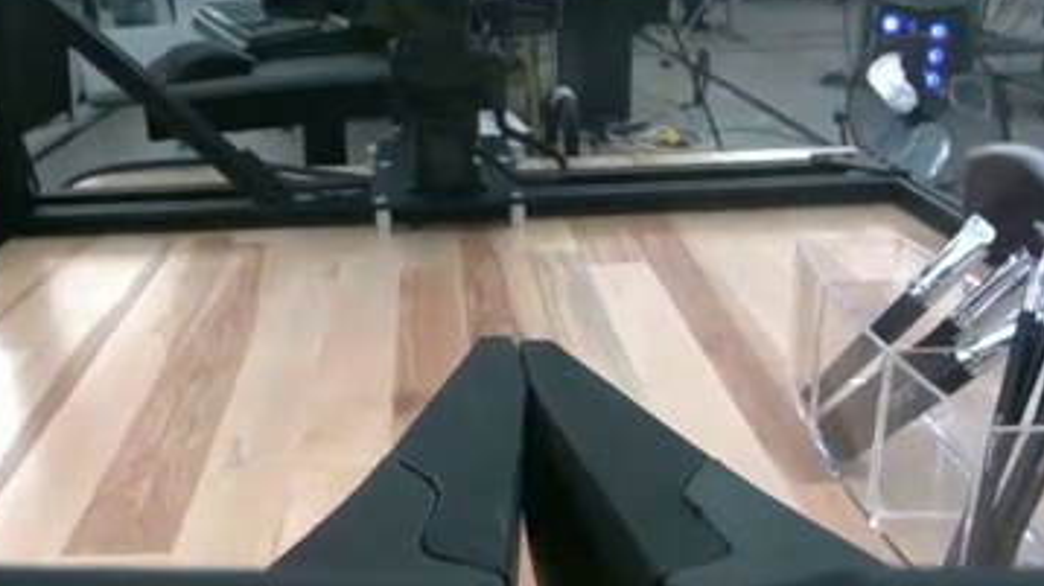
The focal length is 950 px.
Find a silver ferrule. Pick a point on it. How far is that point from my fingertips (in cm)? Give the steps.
Where the fingertips would meet: at (515, 375), depth ≈ 10.9 cm
Silver ferrule: at (963, 249), depth ≈ 42.0 cm
Ahead = object depth - fingertip depth = 42.0 - 10.9 = 31.1 cm
Right of the fingertips ≈ 23.0 cm
Down from the fingertips ≈ -0.3 cm
Straight-line distance = √(ahead² + right² + down²) = √(31.1² + 23.0² + (-0.3)²) = 38.7 cm
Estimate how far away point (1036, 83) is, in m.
3.690
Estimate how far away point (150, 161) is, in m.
0.902
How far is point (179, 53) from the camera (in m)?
1.021
